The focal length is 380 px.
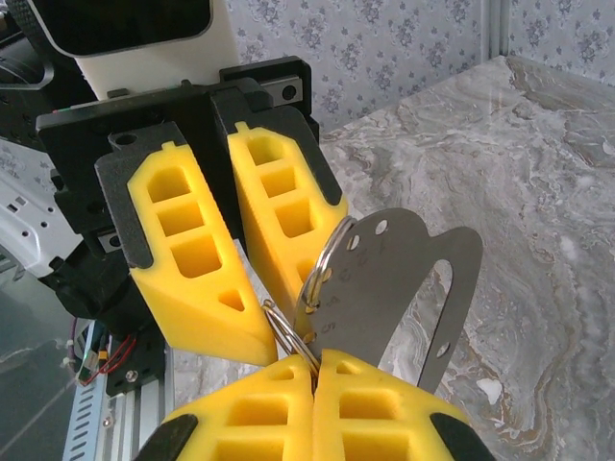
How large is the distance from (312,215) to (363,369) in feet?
0.145

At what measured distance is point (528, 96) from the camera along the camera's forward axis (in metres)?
0.605

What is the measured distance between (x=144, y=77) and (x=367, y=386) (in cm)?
11.9

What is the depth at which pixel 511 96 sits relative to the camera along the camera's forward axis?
2.024ft

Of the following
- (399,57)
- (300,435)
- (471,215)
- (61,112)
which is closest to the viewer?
(300,435)

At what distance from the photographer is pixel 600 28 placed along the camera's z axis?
565mm

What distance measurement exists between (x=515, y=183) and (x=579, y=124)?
0.150 metres

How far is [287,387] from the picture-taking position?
0.240 feet

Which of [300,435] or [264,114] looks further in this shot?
[264,114]

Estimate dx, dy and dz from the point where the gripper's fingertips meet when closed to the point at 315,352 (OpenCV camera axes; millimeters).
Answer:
(1, -3, 5)

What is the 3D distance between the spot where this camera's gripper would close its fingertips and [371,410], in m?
0.023

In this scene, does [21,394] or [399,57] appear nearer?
[21,394]

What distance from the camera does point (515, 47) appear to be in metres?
0.736

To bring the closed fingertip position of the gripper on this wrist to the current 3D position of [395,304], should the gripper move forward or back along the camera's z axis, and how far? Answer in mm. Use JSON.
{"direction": "forward", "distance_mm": 28}

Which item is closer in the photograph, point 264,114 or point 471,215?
point 264,114

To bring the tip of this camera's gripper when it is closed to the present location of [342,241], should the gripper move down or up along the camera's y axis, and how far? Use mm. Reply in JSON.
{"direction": "up", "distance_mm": 33}

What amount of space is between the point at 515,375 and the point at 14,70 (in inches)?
16.36

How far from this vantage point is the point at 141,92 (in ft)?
0.427

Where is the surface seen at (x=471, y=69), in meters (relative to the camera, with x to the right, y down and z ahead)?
(0.316, -0.314, 0.724)

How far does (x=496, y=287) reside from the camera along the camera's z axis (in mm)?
383

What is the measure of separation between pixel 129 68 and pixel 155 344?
41.1 cm

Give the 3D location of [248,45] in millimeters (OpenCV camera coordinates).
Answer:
(-103, -316, 636)

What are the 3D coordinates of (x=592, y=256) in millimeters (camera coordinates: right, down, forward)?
(286, 26, 375)

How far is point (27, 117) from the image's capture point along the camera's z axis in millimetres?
205

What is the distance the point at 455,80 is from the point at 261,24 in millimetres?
373

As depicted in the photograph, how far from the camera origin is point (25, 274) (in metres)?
0.684

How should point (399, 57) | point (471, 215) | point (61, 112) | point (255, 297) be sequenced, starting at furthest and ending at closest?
point (399, 57) → point (471, 215) → point (61, 112) → point (255, 297)
